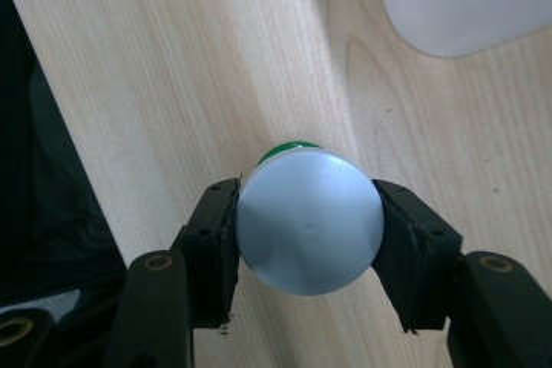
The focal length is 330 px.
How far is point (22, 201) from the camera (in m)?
0.24
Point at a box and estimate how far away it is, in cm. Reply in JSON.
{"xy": [480, 19], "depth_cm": 13.9}
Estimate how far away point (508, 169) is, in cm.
14.8
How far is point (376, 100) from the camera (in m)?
0.15
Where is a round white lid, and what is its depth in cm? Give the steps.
Position in the image: (308, 221)
Edge pixels: (236, 220), (384, 220)
Size in the image = 384 - 236 = 148 px
True size ~ 3.9 cm
Distance from the camera = focal length * true size / size in the image = 330 * 3.9 / 148 = 8.7 cm
